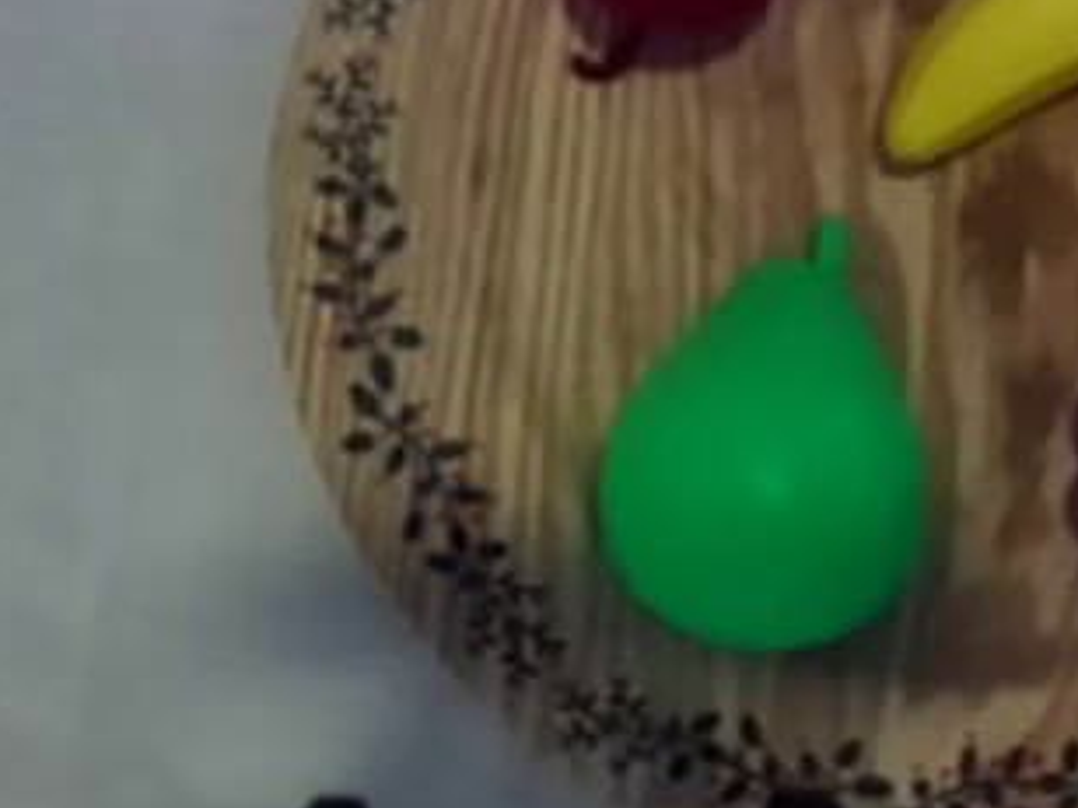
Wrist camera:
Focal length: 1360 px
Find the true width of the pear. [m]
0.068 m
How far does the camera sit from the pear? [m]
0.261 m
